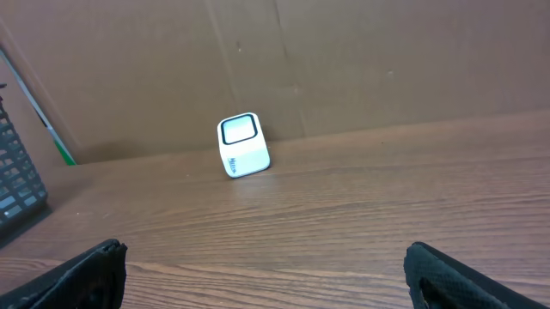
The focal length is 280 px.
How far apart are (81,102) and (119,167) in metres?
0.231

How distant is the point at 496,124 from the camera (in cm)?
49.1

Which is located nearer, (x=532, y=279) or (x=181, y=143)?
(x=532, y=279)

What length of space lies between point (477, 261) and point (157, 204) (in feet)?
1.640

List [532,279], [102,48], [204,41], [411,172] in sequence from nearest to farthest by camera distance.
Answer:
[532,279], [411,172], [204,41], [102,48]

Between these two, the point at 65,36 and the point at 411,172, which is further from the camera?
the point at 65,36

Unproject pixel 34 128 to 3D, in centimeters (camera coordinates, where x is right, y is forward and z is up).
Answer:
(-80.5, 93.4, 8.5)

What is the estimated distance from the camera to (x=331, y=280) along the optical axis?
29.4cm

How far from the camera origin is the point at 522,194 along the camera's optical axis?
332 millimetres

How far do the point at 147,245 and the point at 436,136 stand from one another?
530 mm

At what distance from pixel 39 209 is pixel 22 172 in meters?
0.091

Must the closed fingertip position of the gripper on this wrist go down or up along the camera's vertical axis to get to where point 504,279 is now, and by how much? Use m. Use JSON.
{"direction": "down", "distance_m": 0.079}

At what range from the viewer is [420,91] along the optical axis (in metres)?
0.543

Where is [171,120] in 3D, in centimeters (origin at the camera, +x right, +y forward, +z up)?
(-27.2, 74.9, 8.8)

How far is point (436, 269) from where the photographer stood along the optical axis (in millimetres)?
78

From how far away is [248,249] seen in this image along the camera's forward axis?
1.201 ft

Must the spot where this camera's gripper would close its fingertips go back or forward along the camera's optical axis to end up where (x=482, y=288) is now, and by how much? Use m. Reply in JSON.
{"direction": "back", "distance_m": 0.031}

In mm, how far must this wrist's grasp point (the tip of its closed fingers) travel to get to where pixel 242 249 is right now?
292

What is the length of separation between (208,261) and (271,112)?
1.253ft

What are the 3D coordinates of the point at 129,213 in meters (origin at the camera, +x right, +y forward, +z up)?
(-0.276, 0.534, -0.115)

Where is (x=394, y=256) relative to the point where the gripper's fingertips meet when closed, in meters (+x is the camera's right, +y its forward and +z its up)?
(0.132, 0.206, -0.077)

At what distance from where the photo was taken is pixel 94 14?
0.657 m

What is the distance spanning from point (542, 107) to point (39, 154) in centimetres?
136.4

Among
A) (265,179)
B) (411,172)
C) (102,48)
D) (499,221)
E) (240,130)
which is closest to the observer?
(499,221)

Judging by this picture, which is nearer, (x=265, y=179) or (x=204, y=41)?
(x=265, y=179)

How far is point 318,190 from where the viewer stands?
0.446 m

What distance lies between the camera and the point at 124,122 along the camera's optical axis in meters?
0.802
